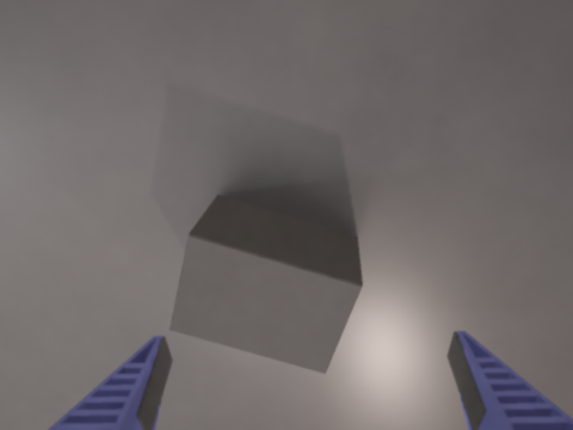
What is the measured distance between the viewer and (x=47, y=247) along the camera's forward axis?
273 mm

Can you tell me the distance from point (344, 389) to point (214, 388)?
95mm

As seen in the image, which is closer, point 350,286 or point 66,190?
point 350,286

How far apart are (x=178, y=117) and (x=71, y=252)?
0.389 feet

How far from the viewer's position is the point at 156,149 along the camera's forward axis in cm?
23.8

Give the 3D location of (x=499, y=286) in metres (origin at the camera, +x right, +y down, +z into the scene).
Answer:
(0.130, 0.043, 0.248)

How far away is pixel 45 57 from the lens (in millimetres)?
224

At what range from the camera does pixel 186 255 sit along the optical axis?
0.200 metres

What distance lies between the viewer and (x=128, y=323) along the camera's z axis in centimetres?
29.1

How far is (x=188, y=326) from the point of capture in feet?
0.714

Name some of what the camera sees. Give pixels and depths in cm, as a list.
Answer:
- box [267,283]: 20.2 cm

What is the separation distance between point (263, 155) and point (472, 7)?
125 mm

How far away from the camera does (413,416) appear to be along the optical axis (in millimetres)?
298

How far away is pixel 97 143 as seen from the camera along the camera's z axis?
240 millimetres

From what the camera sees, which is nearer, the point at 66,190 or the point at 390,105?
the point at 390,105

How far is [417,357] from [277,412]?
0.112 metres

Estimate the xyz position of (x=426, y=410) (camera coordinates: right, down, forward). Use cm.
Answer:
(10.0, 14.0, 29.4)
